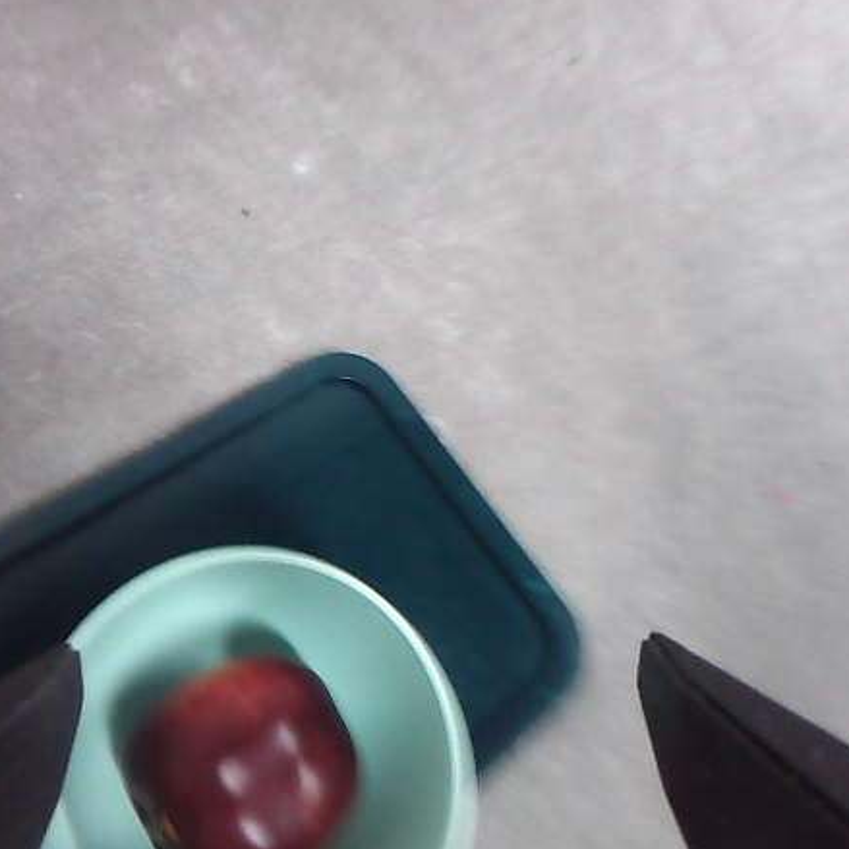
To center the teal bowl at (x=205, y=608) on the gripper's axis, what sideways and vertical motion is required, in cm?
5.2 centimeters left / 7.3 centimeters down
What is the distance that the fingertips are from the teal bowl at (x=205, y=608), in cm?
Roughly 16.6 centimeters
